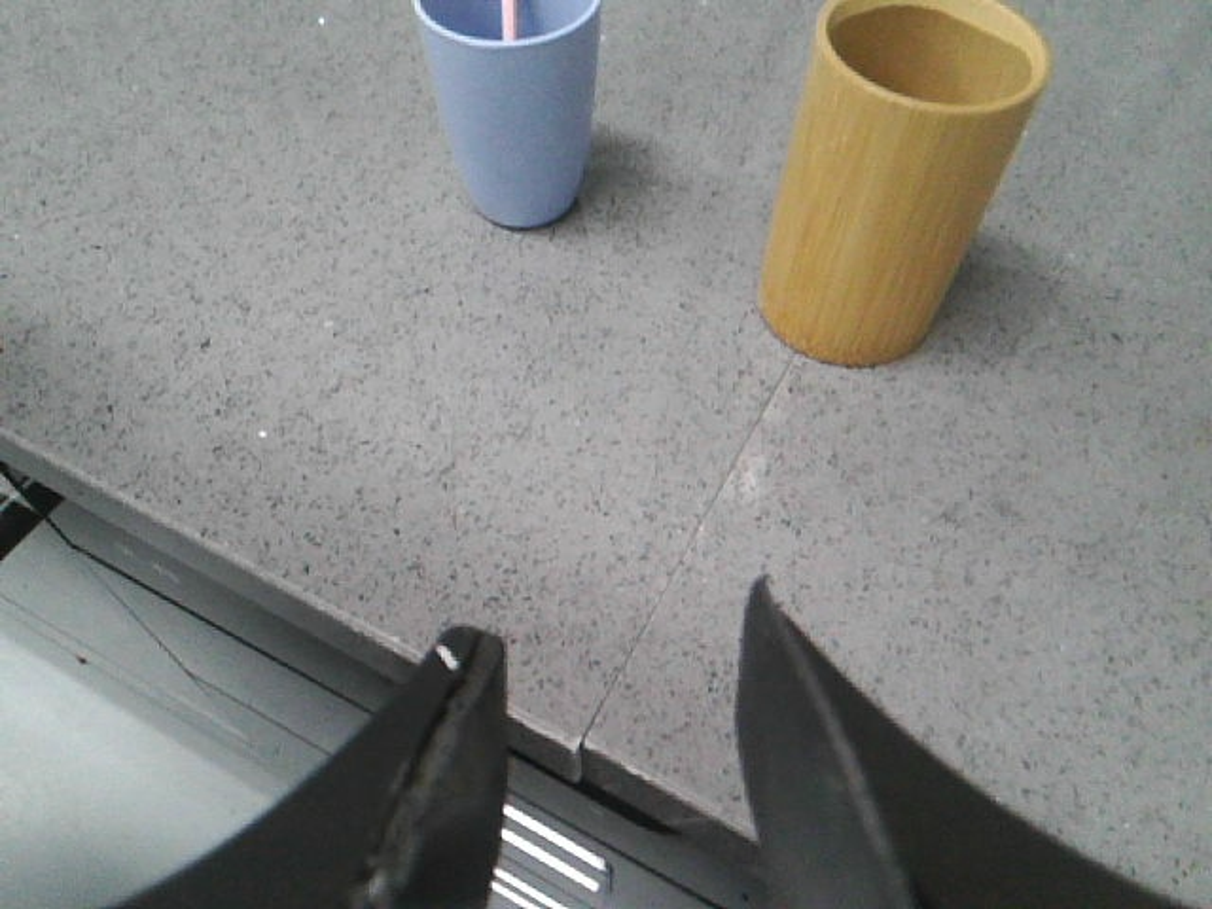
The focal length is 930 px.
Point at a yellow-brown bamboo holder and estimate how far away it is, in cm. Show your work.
Pixel: (923, 165)
Endpoints: (789, 153), (988, 198)
Apparent size = sqrt((988 - 789)^2 + (198 - 153)^2) = 204 px
Actual size: about 7.4 cm
Distance = focal length * actual size / apparent size = 930 * 7.4 / 204 = 33.7 cm
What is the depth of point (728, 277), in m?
0.44
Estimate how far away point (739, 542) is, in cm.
36.0
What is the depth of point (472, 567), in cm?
35.1
